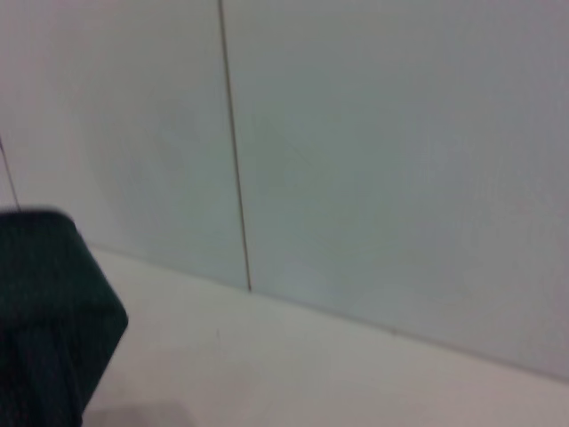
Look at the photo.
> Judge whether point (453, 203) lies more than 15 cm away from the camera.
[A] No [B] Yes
B
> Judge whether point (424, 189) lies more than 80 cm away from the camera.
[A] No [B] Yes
A
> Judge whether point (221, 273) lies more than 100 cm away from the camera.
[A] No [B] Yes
A
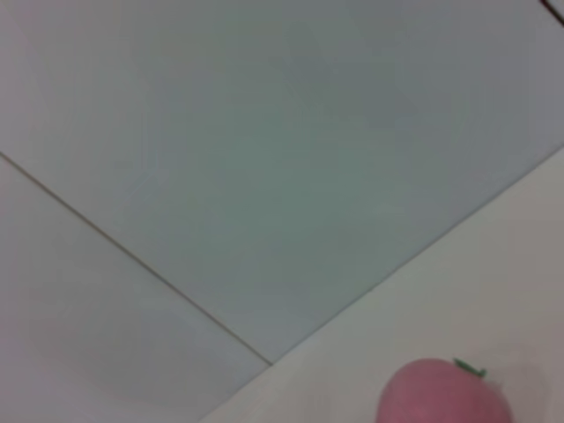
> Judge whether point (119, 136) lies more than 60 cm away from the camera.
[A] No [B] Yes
A
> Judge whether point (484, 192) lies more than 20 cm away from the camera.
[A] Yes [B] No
A
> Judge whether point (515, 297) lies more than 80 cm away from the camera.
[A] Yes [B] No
B
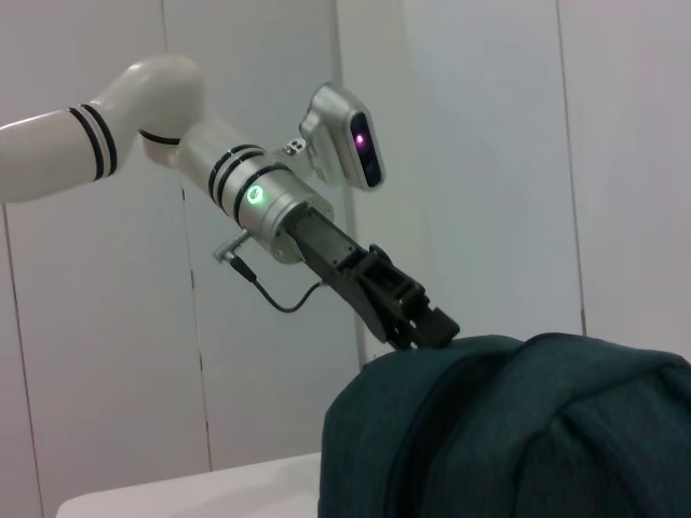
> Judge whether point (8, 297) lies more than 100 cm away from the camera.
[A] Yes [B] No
A
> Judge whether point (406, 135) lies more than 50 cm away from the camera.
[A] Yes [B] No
A
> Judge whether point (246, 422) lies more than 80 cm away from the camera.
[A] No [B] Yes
B
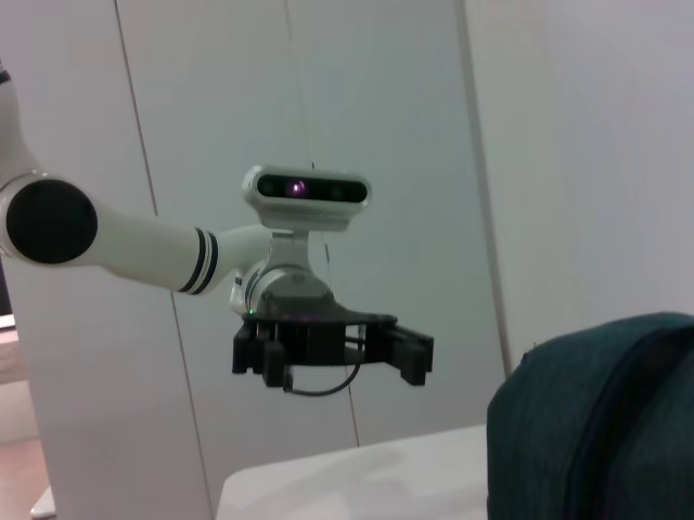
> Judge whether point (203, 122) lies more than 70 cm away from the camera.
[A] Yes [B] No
A
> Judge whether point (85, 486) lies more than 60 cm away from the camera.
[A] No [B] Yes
B
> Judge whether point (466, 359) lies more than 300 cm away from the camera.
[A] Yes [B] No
B
